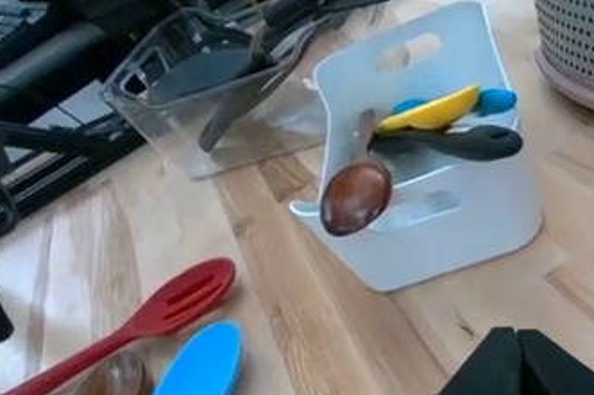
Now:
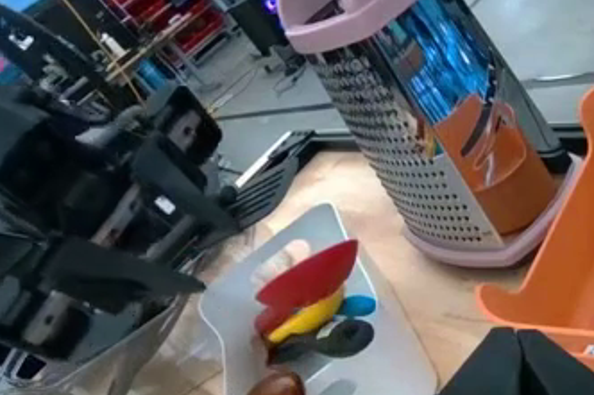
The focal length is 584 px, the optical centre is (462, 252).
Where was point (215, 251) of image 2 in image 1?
[340, 18]
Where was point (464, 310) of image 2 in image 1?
[578, 154]
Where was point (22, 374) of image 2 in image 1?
[129, 88]
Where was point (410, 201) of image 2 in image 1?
[562, 19]
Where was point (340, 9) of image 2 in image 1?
out of view
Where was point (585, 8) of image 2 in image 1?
out of view
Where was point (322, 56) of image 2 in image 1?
out of view
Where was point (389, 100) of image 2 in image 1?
out of view
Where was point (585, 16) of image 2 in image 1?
out of view
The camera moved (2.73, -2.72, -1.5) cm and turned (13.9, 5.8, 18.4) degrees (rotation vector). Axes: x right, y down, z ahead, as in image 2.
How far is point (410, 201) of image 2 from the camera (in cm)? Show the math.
Match in image 1: (562, 19)
Lens distortion: small
Without the rotation = (562, 19) rotated by (-13.9, -5.8, -18.4) degrees = (447, 162)
Parallax in y = 162 − 201 = -39 px
Pixels from centre = 162 − 252 = -90 px
Depth = (focal length × move down − pixels from centre × move ahead) / parallax = (584 × (-2.72) − (-90) × (-1.5)) / (-39) = (-1588.48 − 135) / (-39) = -1723.48 / (-39) = 44.2 cm
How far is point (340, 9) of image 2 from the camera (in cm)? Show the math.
Match in image 1: out of view, so can't triangulate
Depth by eye ≈ 40.7 cm
